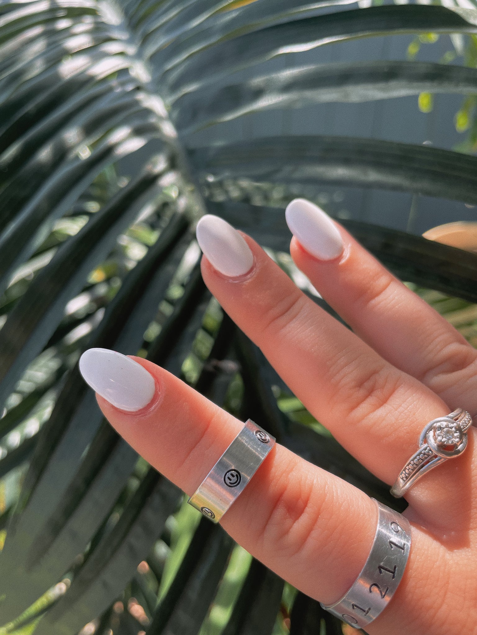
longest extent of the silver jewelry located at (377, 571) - 1.9cm
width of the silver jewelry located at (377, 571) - 0.6cm
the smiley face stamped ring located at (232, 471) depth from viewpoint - 8.9cm
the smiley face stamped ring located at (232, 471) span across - 0.6cm
